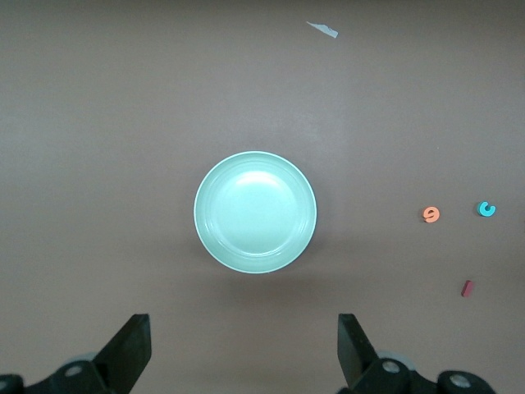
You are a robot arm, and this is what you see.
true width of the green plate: 0.197 m
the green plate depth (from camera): 0.533 m
